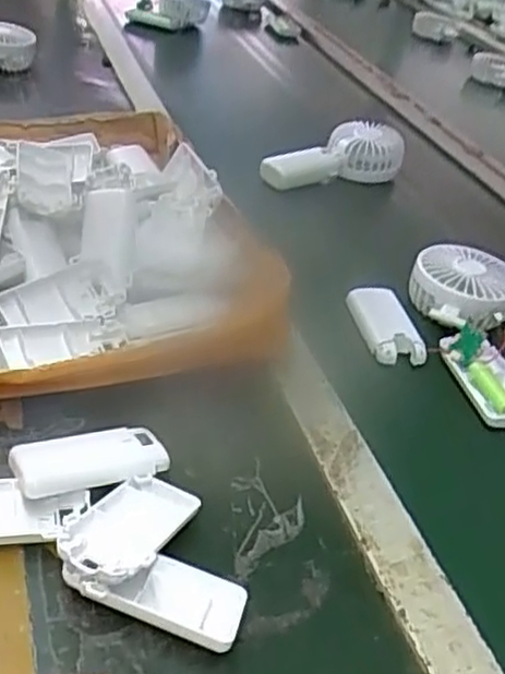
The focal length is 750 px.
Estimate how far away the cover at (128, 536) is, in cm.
41.7
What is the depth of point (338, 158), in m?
0.854
